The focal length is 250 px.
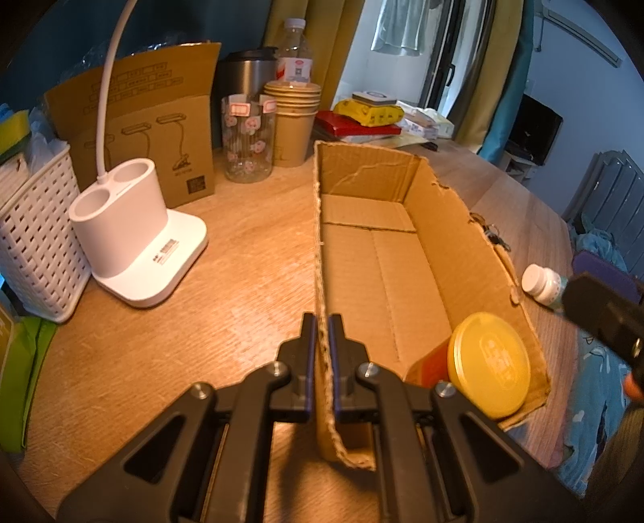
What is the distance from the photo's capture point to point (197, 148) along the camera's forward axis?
0.699 feet

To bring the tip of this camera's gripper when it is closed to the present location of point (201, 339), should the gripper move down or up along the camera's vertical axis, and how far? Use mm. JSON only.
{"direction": "down", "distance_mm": 20}

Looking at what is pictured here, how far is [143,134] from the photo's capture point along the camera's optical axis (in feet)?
0.529

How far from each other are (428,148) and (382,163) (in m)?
0.330

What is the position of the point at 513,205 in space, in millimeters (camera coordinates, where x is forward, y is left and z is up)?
(378, -394, 110)

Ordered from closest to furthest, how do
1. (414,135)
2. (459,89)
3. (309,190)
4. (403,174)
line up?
(403,174)
(309,190)
(414,135)
(459,89)

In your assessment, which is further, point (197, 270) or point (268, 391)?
point (197, 270)

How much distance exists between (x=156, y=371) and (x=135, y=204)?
12.6cm

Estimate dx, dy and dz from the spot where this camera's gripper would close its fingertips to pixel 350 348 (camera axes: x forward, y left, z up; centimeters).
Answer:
(-3.8, -1.2, 0.0)

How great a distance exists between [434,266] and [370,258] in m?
0.063

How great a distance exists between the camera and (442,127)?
55.1 centimetres

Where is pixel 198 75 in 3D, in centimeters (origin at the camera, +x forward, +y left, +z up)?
(15.1, 10.7, 16.3)

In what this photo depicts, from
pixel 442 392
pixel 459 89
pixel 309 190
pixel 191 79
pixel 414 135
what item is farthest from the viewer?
pixel 459 89

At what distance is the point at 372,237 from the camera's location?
0.775 ft

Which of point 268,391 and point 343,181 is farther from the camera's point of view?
point 343,181

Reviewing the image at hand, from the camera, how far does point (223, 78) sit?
247 mm

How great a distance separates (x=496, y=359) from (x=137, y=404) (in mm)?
206

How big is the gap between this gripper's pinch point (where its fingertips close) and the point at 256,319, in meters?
0.057

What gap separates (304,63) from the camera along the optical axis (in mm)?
287

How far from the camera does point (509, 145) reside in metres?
0.977

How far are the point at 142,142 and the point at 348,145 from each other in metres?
0.209

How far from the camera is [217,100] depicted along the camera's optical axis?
270mm

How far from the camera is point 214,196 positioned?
0.260 metres

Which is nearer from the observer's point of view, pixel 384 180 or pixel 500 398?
pixel 500 398

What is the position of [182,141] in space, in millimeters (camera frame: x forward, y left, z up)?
(196, 136, 117)

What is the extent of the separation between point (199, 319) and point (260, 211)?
13.4 cm

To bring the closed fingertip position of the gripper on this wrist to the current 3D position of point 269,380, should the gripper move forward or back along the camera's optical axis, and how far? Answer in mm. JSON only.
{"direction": "back", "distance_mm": 58}
